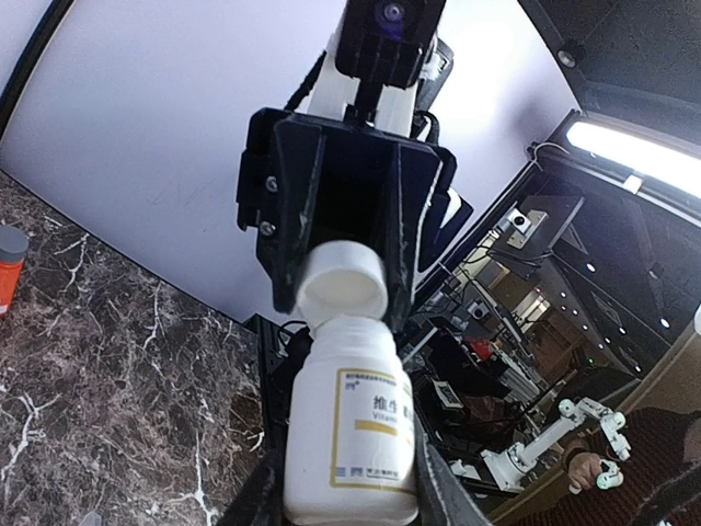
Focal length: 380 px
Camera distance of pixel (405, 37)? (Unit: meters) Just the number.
0.123
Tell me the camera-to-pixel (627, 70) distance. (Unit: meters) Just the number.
2.181
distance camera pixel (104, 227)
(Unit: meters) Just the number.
0.676
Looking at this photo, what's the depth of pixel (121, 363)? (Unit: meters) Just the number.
0.453
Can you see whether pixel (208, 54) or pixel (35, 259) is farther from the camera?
pixel (208, 54)
